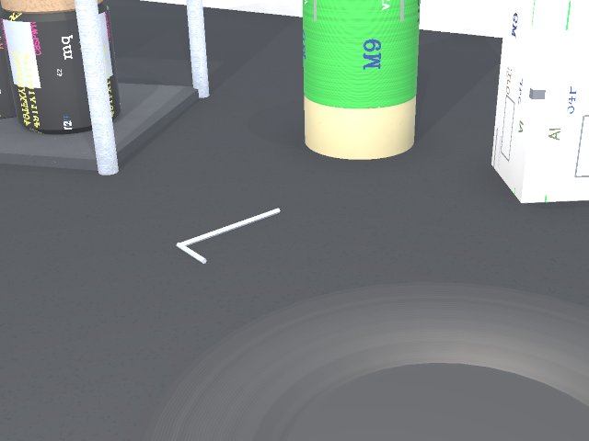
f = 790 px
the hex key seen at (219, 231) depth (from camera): 48.7 cm
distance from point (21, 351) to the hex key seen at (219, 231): 14.9 cm
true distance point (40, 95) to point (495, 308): 41.0 cm
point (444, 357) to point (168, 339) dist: 13.2 cm
